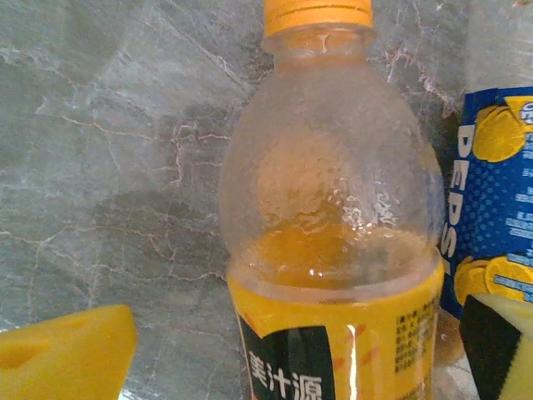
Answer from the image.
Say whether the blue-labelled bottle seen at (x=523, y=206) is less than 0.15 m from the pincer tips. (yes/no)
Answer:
Yes.
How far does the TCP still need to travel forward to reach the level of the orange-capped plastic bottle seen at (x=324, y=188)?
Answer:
0.008 m.
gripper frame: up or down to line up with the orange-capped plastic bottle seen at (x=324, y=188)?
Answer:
Up.
